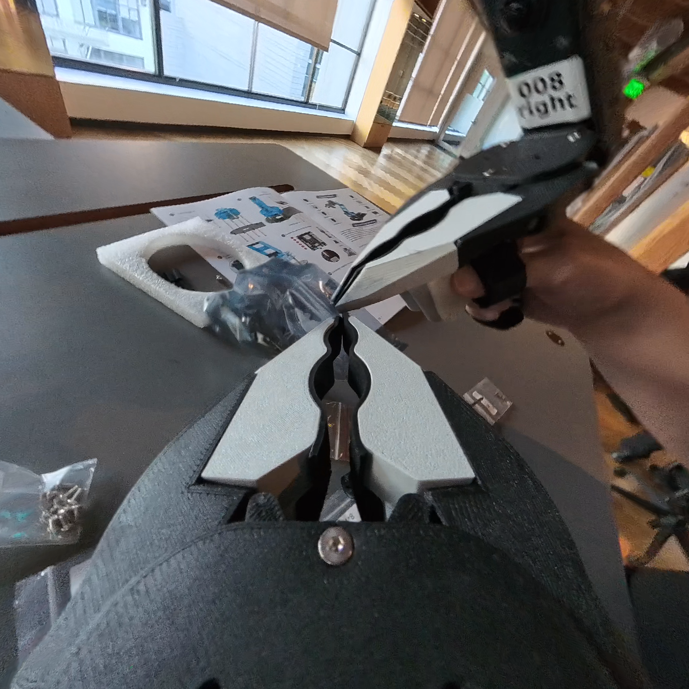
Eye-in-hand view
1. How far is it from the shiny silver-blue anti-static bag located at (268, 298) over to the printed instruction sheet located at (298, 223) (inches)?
It comes to 12.3 in.
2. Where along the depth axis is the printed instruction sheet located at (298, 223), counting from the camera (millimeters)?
Roughly 411 mm.
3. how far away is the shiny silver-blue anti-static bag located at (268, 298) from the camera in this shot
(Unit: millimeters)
I'd say 139 mm.
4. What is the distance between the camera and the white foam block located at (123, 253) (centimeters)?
The depth is 25.8 cm.
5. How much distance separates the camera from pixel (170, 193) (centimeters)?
Around 37.0 cm.
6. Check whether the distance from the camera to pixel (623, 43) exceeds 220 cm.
Yes
